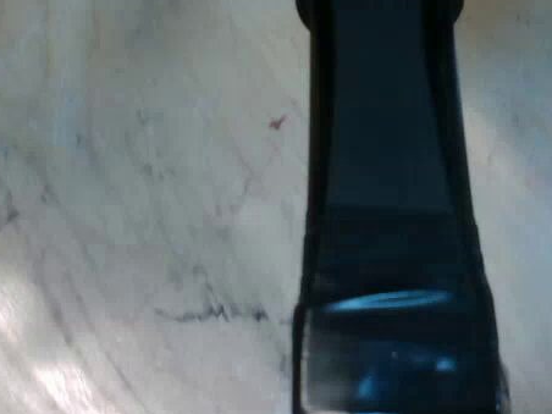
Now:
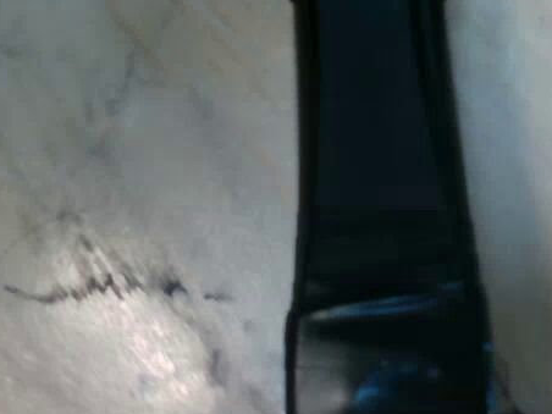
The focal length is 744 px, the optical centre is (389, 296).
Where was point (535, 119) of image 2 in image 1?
[484, 229]
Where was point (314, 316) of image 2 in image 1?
moved
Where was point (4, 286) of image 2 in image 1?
[156, 309]
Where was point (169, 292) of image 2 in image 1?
[257, 319]
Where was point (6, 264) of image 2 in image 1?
[158, 297]
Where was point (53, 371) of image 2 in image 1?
[180, 364]
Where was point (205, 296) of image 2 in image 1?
[280, 322]
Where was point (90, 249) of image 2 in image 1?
[211, 290]
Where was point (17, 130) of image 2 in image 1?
[173, 218]
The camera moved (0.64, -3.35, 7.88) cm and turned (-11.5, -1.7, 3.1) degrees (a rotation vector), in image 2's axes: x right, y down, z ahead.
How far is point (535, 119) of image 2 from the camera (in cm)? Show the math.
Same point in image 1: (484, 229)
Lens distortion: small
Without the rotation = (484, 229) rotated by (11.5, 1.7, -3.1) degrees = (503, 67)
Disparity in y = 67 - 119 = -52 px
Pixels from centre = 67 - 296 = -229 px
Depth = (focal length * move down - pixels from centre * move ahead) / disparity = (744 * (-3.35) - (-229) * 7.88) / (-52) = (-2492.4 - (-1804.52)) / (-52) = -687.88 / (-52) = 13.2 cm
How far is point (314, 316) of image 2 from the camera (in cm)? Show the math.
Same point in image 1: it moved, so can't triangulate
Depth by eye ≈ 9.0 cm
